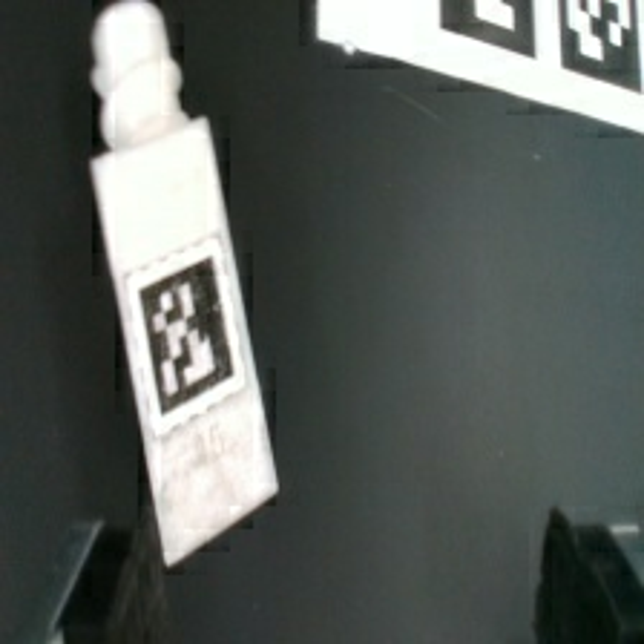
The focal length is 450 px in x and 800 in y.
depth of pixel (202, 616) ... 5.7 in
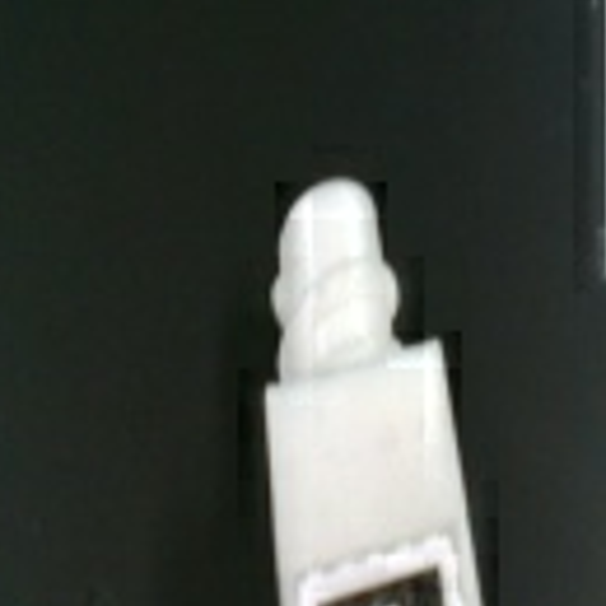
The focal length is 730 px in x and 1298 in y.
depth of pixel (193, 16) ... 7.4 in
